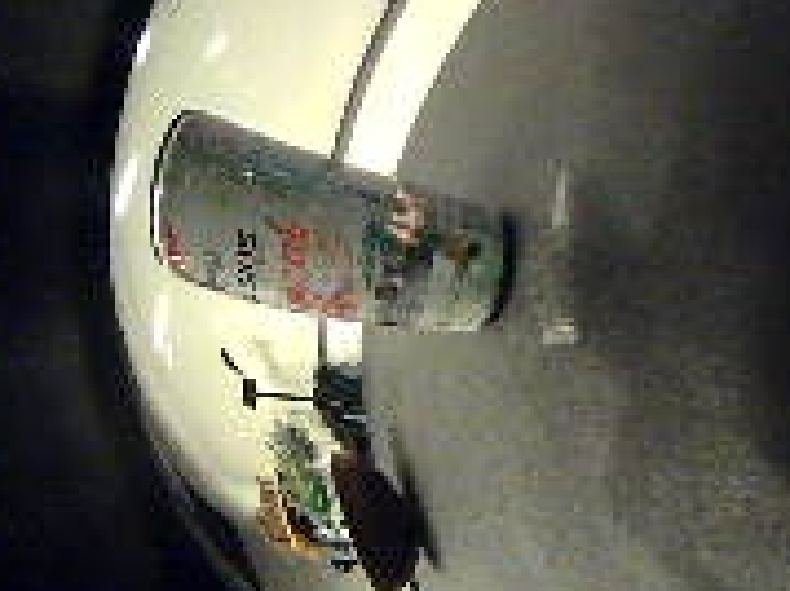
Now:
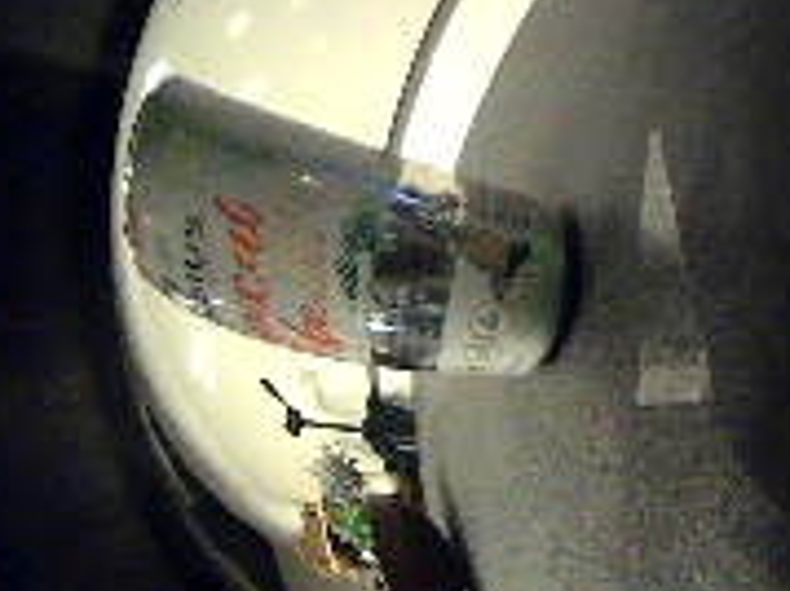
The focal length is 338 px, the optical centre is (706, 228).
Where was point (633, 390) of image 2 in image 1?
[541, 339]
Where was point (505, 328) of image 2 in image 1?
[463, 299]
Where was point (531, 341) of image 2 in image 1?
[479, 308]
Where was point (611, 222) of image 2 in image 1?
[534, 230]
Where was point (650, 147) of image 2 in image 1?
[560, 182]
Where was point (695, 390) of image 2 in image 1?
[571, 338]
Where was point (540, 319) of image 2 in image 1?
[486, 293]
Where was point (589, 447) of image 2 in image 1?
[515, 379]
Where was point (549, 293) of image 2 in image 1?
[492, 276]
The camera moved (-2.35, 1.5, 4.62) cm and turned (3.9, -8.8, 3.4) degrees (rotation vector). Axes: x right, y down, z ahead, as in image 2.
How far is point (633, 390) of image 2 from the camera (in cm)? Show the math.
Match in image 1: (541, 339)
Lens distortion: too large to triangulate
Depth ≈ 7.0 cm
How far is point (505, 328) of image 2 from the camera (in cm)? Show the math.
Match in image 1: (463, 299)
Lens distortion: too large to triangulate
Depth ≈ 7.3 cm
